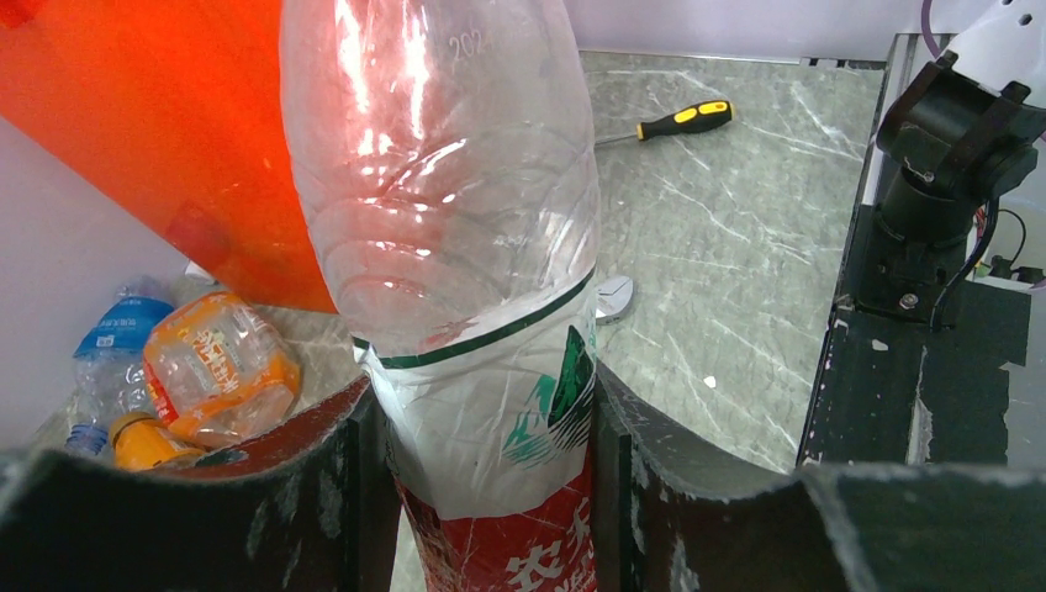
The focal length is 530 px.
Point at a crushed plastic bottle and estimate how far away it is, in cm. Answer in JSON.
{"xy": [437, 110], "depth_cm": 7.8}
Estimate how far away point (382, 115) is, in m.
0.078
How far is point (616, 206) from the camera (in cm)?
55.8
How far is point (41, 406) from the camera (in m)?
0.568
